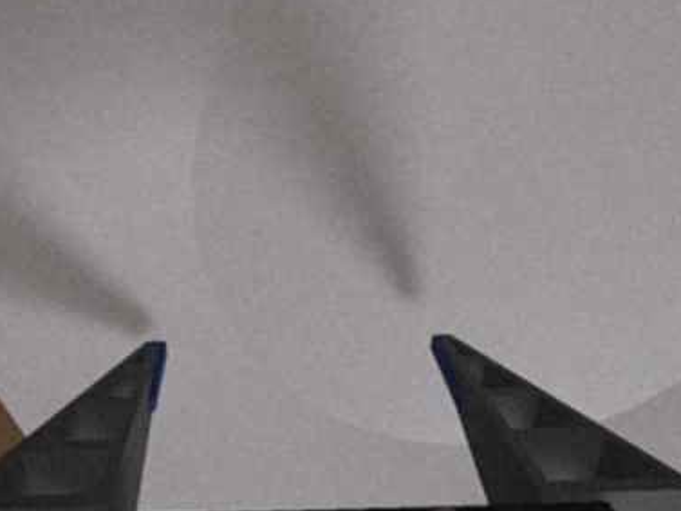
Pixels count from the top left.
Query: Which of the spot at (x=463, y=329) and the plate at (x=443, y=87) is the camera farther from? Answer in a sentence.
Result: That's the spot at (x=463, y=329).
Query: How far from the camera would you say the spot at (x=199, y=172) is (centimetres)? Tell me briefly.
Result: Around 13.0 cm.
Query: Along the viewing direction, how far away is the spot at (x=557, y=38) (centimetres)? Answer in a sentence.
Result: Its depth is about 12.6 cm.
Query: the spot at (x=266, y=35) or the spot at (x=387, y=222) nearer to camera
Tell me briefly.
Result: The spot at (x=266, y=35), by the look of it.
Query: Find the distance between the spot at (x=553, y=259) and the camera. Give it in centimetres. Answer in a sentence.
Result: The camera is 15.3 cm from the spot at (x=553, y=259).
Query: What's the depth to the spot at (x=531, y=228) (centimetres)? Tell me briefly.
Result: Estimated at 14.8 cm.
